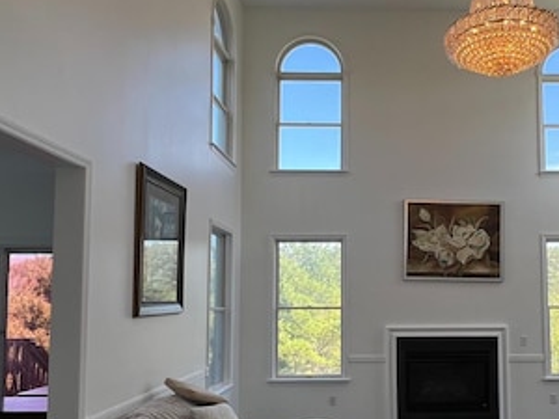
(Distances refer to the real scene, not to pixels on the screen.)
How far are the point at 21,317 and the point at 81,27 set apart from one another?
3440mm

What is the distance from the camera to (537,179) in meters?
6.73

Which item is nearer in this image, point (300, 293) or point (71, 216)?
point (71, 216)

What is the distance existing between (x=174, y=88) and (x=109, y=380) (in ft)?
7.98

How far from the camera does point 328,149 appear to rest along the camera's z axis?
23.8ft

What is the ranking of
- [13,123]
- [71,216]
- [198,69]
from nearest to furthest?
[13,123] < [71,216] < [198,69]

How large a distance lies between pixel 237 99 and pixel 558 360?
5.10m

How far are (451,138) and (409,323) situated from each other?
2.42 meters

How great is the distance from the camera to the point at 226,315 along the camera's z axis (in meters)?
6.67

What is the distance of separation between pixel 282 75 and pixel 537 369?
194 inches

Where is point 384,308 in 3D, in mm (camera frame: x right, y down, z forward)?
(1330, 1239, 6764)

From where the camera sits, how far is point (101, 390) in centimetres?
339

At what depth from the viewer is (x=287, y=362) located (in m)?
6.91

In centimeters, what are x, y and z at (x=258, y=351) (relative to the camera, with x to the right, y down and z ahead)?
(-22, 176, 690)

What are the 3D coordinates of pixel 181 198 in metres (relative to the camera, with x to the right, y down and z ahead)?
(-0.76, -0.07, 4.88)

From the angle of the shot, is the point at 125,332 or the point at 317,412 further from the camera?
the point at 317,412

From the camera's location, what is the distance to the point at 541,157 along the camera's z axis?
6760 mm

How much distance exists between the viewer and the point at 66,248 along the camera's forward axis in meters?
3.30

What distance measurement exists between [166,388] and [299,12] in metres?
5.10

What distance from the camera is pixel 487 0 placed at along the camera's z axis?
382cm

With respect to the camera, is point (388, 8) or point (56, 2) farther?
point (388, 8)

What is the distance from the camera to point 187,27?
530cm

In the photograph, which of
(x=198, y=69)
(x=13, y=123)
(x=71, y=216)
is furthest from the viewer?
(x=198, y=69)
